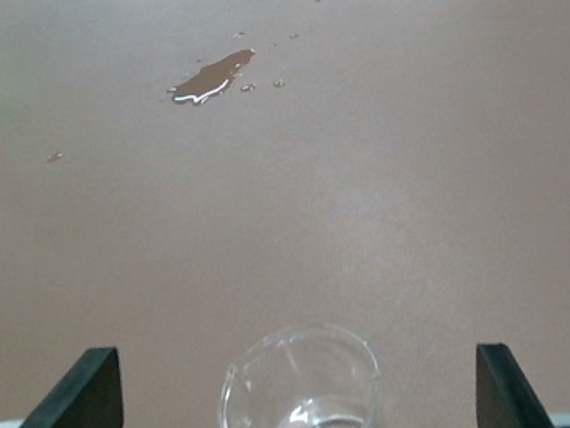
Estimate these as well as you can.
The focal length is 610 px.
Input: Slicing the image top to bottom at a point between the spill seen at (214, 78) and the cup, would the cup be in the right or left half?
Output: right
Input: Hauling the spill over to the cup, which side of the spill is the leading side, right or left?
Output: right
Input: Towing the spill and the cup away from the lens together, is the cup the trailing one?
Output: yes
